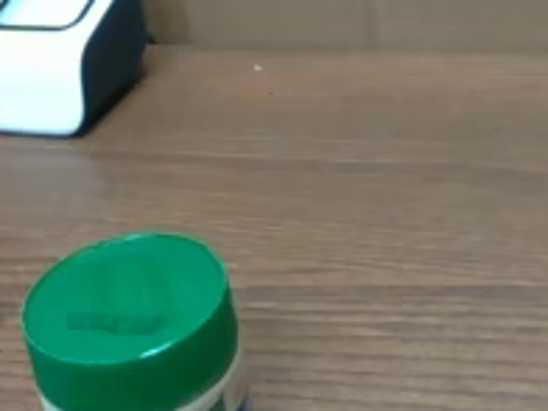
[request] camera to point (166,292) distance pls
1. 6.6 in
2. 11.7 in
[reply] 2
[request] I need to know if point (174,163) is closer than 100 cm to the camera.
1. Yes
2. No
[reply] 1
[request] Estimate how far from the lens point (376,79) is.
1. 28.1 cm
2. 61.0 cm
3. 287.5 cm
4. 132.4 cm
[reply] 2
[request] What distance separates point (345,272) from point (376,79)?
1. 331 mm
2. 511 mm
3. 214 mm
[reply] 3
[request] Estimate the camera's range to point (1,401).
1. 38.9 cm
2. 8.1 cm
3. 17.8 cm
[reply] 1
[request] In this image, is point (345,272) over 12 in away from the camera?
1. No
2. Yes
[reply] 2
